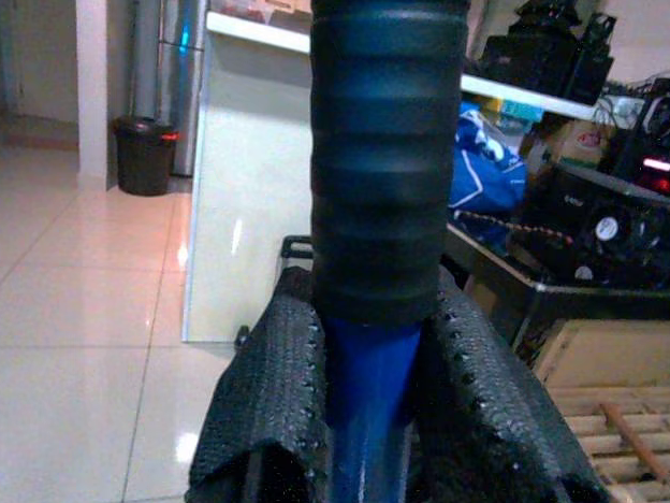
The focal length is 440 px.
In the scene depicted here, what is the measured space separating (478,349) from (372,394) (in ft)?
0.067

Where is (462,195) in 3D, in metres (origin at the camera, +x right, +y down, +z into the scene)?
(0.298, -0.131, 1.010)

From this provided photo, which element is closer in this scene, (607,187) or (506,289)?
(506,289)

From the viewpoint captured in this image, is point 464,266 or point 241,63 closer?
point 464,266

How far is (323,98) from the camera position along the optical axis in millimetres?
66

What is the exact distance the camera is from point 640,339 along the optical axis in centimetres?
92.7

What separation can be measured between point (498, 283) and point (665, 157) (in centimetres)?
76.2

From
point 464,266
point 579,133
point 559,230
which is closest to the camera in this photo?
point 464,266

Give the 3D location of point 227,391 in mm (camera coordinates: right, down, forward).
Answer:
(-16, 21, 64)

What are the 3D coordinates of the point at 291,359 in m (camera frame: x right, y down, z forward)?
(-0.006, 0.015, 0.062)

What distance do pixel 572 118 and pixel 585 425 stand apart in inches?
35.36

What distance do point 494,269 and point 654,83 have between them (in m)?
0.827

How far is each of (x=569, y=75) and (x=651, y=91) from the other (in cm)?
21.0

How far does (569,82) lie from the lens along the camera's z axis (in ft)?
4.049

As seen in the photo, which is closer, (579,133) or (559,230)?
(559,230)

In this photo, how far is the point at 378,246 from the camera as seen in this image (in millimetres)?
66

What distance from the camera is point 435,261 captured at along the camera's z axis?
7.2cm

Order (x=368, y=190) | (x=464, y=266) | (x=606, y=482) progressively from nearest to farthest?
(x=368, y=190), (x=606, y=482), (x=464, y=266)

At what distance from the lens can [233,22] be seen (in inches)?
36.40

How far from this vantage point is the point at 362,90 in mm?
62

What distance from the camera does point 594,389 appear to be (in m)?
0.891

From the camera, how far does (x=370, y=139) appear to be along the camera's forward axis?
62mm

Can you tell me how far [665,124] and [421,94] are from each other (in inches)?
58.21
